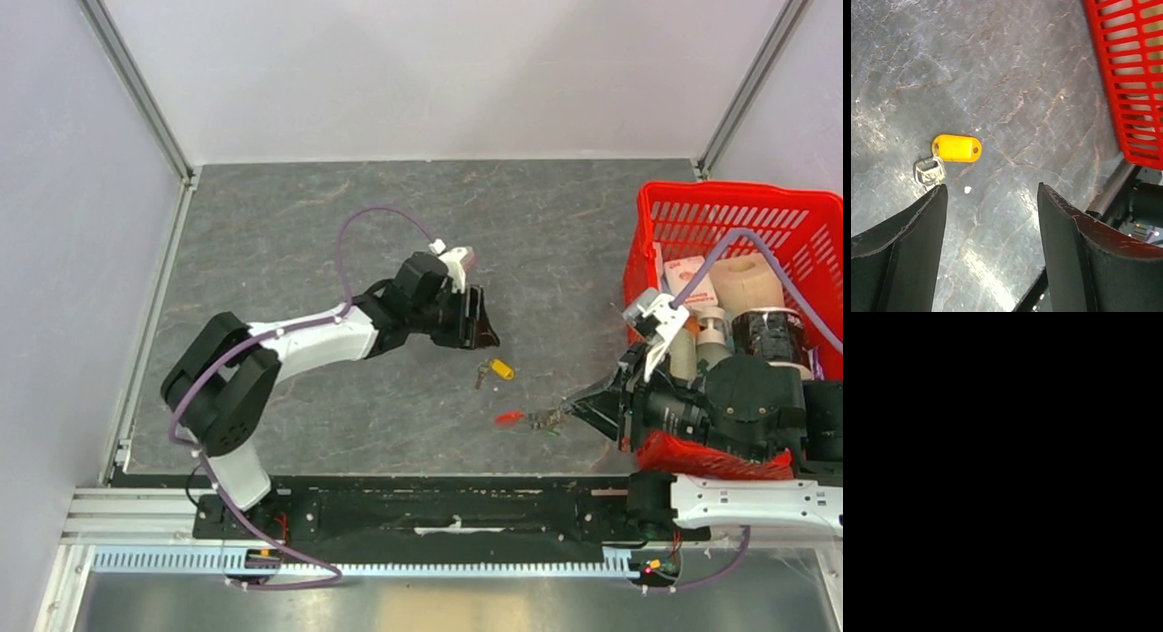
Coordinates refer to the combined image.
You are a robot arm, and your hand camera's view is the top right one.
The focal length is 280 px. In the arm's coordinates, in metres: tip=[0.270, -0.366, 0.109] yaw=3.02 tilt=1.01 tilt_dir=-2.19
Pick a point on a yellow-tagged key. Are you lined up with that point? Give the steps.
Yellow-tagged key: pixel (955, 148)
Going straight down, the gripper lands at: (920, 176)
Gap right in the picture ≈ 0.029 m
Gap up in the picture ≈ 0.023 m
Picture right, in the arm's axes = (cos(yaw), sin(yaw)) = (cos(3.02), sin(3.02)) = (-0.993, 0.121)
Picture up, in the arm's axes = (-sin(yaw), cos(yaw)) = (-0.121, -0.993)
Move = gap right × picture right + gap up × picture up = 0.029 × (-0.993, 0.121) + 0.023 × (-0.121, -0.993) = (-0.032, -0.019) m
New position = tip + move = (0.270, -0.366) + (-0.032, -0.019) = (0.238, -0.385) m
Distance to move = √((-0.032)² + (-0.019)²) = 0.037 m
Lined up (within 0.02 m)? 0.037 ≥ 0.02, so no
